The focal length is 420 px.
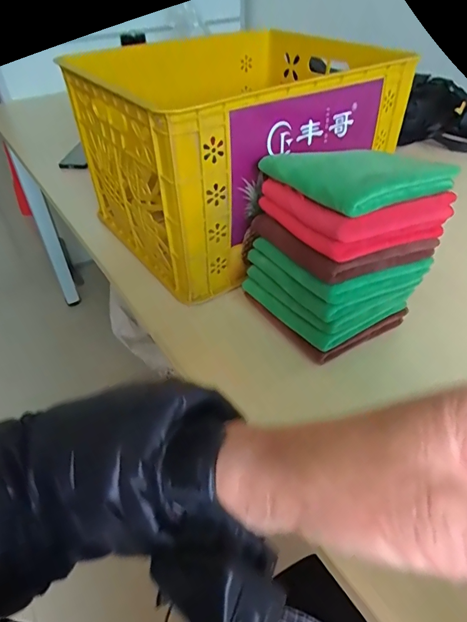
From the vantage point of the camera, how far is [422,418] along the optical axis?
0.455 feet

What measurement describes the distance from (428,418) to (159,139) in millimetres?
515

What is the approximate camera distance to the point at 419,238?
1.643ft

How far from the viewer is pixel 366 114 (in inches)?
27.12

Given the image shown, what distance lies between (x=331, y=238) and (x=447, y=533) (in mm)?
368

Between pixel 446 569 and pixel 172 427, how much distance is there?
4.78 inches

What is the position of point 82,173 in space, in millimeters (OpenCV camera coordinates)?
(-506, -463, 1398)

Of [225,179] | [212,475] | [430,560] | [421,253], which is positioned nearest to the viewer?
[430,560]

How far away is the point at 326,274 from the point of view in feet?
1.58

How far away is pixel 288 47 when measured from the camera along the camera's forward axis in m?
0.97

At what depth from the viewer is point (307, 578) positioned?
1.820ft

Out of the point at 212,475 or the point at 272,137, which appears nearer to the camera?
the point at 212,475

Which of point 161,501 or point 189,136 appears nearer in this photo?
point 161,501

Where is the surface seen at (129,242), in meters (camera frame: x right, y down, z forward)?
(-0.212, -0.140, 0.849)

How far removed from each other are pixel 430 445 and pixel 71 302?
240.4 centimetres

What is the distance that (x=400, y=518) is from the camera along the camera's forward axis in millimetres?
125

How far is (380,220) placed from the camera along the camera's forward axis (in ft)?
1.48

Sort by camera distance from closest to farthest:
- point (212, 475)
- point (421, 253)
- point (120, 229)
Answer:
point (212, 475) < point (421, 253) < point (120, 229)

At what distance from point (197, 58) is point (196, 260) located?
0.57 metres

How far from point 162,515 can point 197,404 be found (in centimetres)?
5.3

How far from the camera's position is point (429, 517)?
0.12 metres

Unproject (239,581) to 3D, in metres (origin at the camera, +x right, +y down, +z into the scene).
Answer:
(0.002, 0.105, 0.161)
